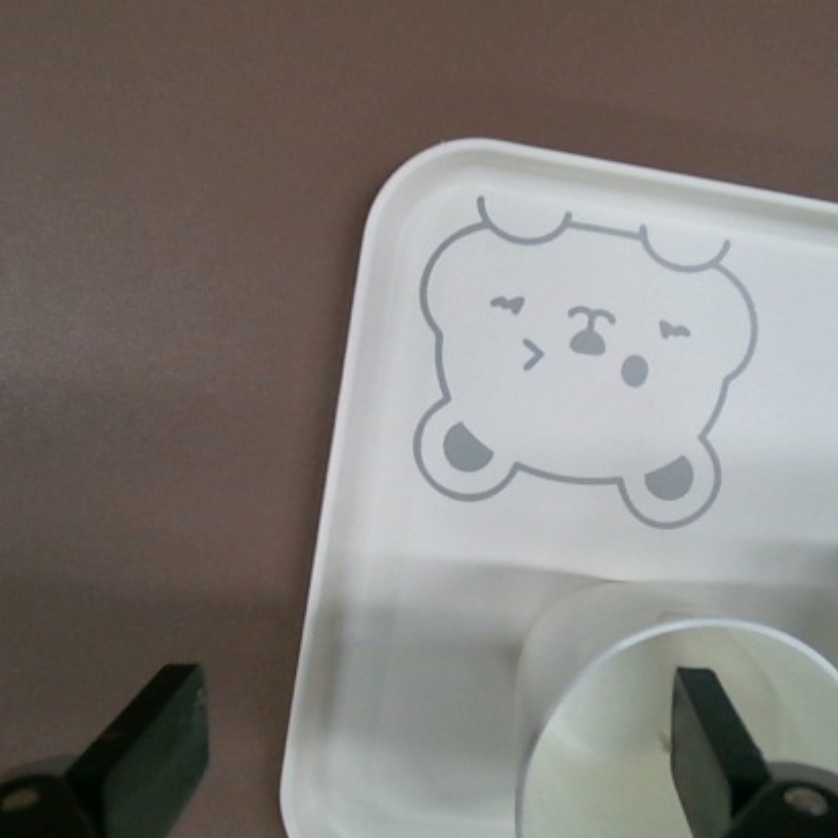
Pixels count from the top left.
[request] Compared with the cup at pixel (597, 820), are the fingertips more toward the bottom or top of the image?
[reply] top
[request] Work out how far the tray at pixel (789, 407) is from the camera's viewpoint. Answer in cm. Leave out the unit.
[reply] 24.5
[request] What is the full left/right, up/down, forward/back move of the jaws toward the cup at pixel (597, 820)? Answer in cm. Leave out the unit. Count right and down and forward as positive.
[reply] [+4.1, +5.9, +5.5]
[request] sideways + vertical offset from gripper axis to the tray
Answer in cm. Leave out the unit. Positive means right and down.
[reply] [+10.3, -5.6]
